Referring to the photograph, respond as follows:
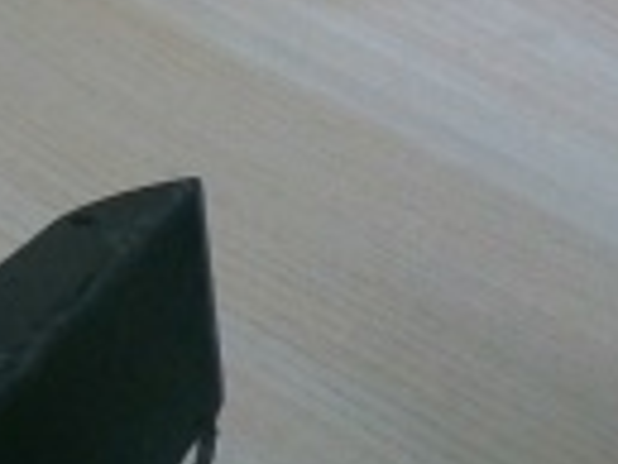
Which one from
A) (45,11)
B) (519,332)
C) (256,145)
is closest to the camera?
(519,332)

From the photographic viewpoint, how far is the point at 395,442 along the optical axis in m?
0.181

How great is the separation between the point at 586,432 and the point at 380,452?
0.035 m

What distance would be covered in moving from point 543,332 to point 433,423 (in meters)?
0.024

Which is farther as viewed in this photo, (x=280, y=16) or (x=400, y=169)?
(x=280, y=16)

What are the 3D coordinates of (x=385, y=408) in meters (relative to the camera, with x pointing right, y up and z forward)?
(0.014, -0.030, 0.184)

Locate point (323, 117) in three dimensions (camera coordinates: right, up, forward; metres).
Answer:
(0.003, 0.023, 0.211)

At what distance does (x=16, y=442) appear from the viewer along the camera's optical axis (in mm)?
71

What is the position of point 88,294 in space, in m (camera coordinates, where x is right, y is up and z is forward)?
(-0.015, -0.004, 0.079)

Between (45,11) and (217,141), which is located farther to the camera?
(45,11)

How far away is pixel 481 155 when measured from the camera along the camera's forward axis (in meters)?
0.199

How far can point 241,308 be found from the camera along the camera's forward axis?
0.199m

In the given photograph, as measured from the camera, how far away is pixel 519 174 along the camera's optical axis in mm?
195

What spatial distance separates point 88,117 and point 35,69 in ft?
0.058

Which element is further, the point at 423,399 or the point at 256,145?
the point at 256,145

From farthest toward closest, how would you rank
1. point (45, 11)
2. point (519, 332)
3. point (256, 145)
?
point (45, 11)
point (256, 145)
point (519, 332)

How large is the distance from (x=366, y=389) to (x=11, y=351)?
0.119 meters

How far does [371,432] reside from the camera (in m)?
0.183

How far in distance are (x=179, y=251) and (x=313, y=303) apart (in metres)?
0.106

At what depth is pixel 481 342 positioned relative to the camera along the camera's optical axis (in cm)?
18.4

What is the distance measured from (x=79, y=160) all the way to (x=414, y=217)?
68 millimetres

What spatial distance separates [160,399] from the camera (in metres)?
0.088

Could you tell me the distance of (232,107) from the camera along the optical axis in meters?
0.217
